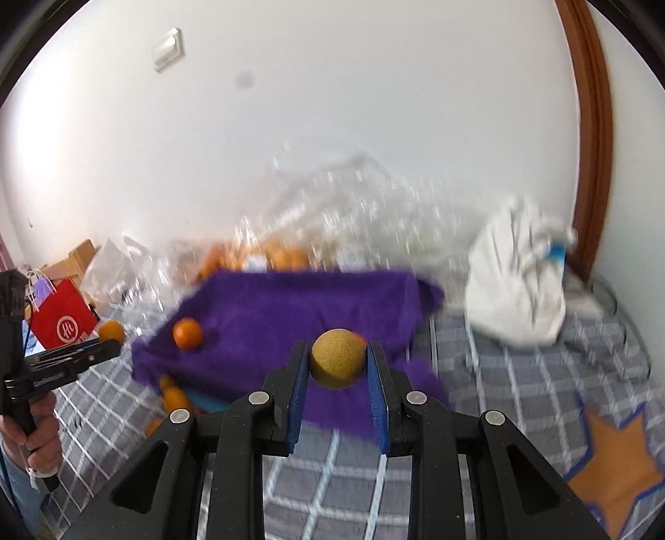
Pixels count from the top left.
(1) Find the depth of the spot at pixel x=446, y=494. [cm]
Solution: Somewhere near 4 cm.
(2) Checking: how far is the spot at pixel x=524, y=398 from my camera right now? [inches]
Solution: 7 in.
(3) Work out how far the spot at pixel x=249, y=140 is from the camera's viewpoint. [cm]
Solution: I'd say 43 cm.
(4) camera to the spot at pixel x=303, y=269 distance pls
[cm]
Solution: I'd estimate 39 cm.
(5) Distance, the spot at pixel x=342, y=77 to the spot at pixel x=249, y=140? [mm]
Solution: 205 mm or so.
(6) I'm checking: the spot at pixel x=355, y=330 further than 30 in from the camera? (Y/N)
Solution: N.
